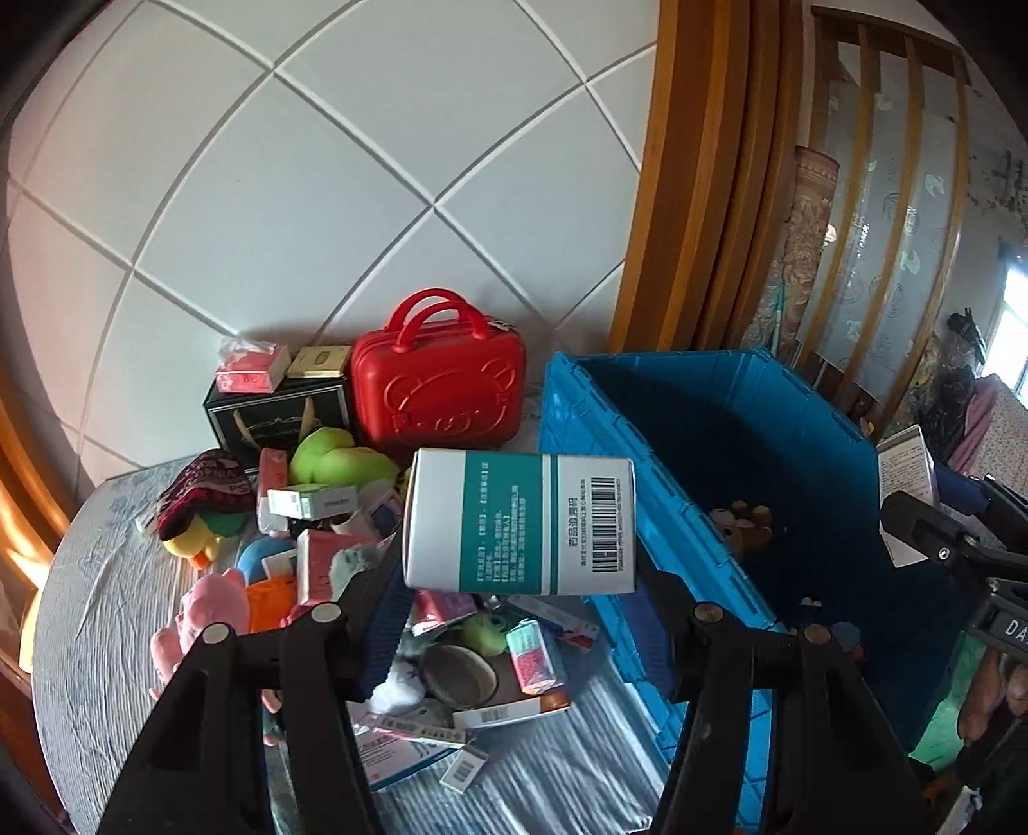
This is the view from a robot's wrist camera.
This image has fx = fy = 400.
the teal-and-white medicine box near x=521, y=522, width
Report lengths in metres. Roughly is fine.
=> About 0.04 m
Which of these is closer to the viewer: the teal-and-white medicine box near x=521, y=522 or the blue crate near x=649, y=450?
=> The teal-and-white medicine box
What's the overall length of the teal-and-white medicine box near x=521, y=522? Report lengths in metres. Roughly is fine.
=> About 0.06 m
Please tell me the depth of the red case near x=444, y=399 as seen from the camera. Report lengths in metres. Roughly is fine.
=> About 0.65 m
